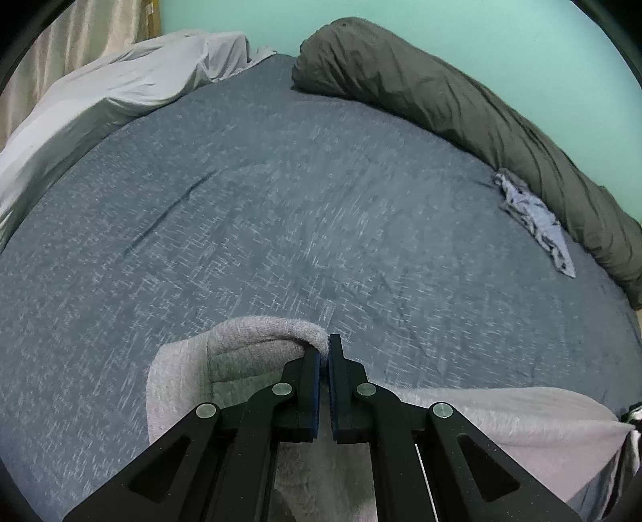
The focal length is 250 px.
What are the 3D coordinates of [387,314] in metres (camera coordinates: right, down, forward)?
(0.070, 0.040, 0.250)

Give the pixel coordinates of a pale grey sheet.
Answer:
(120, 84)

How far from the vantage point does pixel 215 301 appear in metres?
0.217

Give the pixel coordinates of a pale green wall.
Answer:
(502, 44)

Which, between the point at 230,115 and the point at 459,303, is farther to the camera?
the point at 230,115

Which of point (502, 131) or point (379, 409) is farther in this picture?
point (502, 131)

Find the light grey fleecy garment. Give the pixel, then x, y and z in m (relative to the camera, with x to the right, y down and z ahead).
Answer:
[249,353], at (-0.040, 0.043, 0.129)

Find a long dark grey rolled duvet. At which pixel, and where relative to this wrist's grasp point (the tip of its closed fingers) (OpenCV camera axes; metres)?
(462, 105), offset (0.351, -0.459, 0.301)

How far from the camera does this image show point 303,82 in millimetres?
488

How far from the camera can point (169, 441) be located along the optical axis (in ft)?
0.157

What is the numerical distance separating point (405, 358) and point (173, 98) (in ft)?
2.333

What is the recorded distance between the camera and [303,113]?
1.477 ft

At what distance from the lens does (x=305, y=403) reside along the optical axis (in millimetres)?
73

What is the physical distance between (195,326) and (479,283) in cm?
35.1

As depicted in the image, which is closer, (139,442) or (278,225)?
(139,442)

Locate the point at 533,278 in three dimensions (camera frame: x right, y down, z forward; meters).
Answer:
(0.394, 0.006, 0.334)

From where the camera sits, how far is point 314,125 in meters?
0.426

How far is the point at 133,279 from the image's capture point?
0.671 ft

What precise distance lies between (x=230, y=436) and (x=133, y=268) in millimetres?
236

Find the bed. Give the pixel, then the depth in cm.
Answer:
(281,201), 30.4 cm

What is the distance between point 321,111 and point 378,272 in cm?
41.4

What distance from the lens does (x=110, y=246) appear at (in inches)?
8.45
